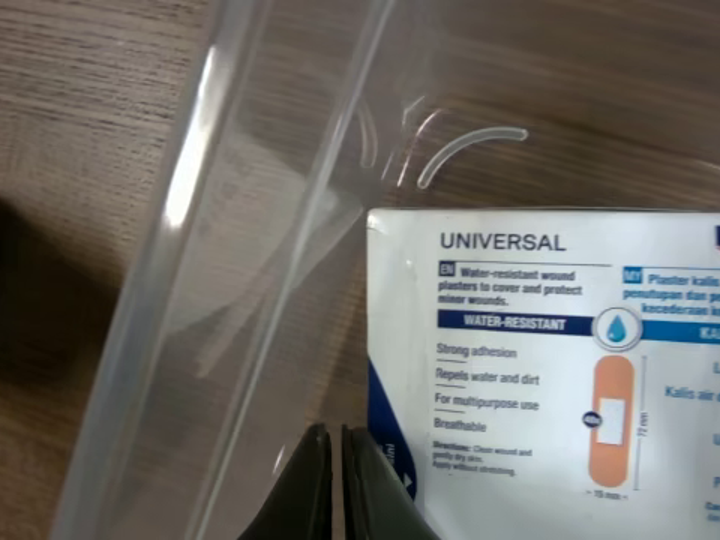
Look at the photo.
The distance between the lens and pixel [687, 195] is 0.13 meters.
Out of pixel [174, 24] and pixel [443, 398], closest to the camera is pixel [443, 398].
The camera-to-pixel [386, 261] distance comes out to 0.10 meters.
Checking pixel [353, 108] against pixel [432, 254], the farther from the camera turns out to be pixel [353, 108].
